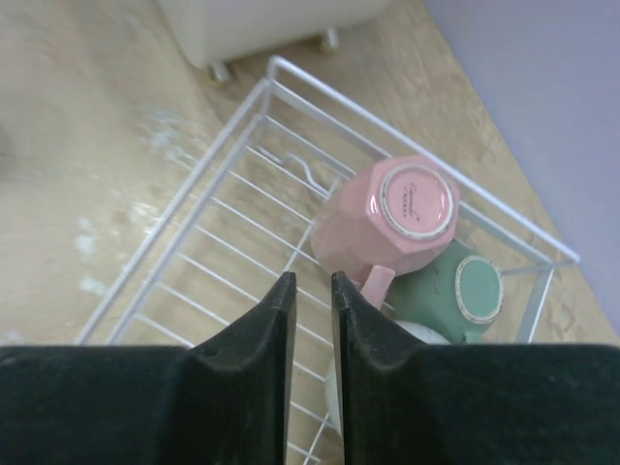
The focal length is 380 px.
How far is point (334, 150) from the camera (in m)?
0.391
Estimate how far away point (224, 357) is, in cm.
7.0
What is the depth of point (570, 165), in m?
0.393
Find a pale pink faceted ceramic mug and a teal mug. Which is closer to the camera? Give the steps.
Pale pink faceted ceramic mug: pixel (384, 227), depth ≈ 21.8 cm
Teal mug: pixel (452, 297), depth ≈ 27.3 cm
Compare the depths: 21.8 < 27.3
Closer to the camera: pale pink faceted ceramic mug
